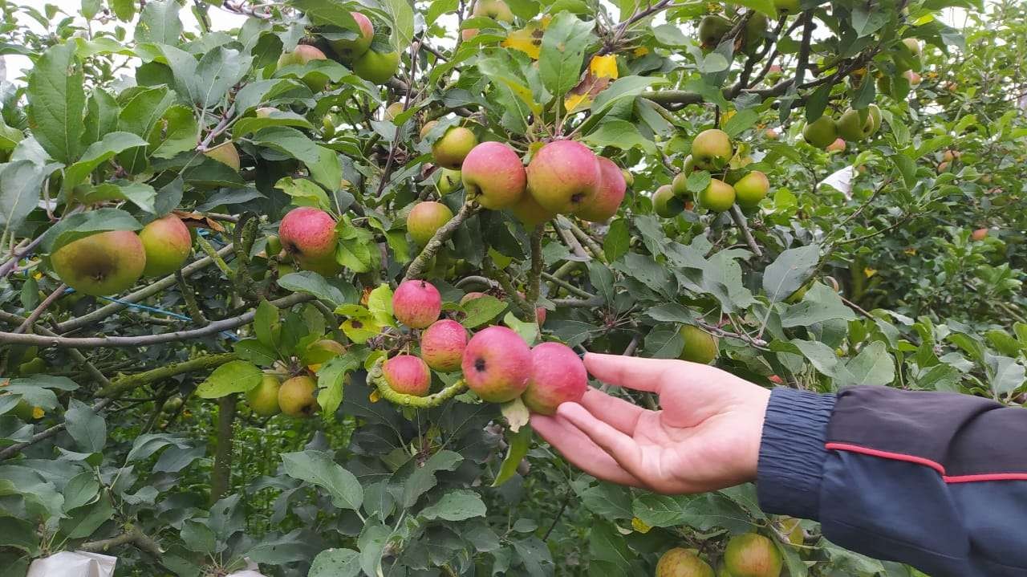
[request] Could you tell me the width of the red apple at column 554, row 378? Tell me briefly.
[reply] About 5.4 cm.
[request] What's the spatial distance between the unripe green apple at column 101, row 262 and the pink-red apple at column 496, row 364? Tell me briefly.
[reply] About 29.3 cm apart.
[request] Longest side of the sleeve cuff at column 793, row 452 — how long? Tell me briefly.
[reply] It measures roughly 9.4 cm.
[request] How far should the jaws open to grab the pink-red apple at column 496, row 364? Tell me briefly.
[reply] Maybe 5.4 cm.
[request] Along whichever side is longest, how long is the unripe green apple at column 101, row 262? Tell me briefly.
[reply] 6.7 cm end to end.
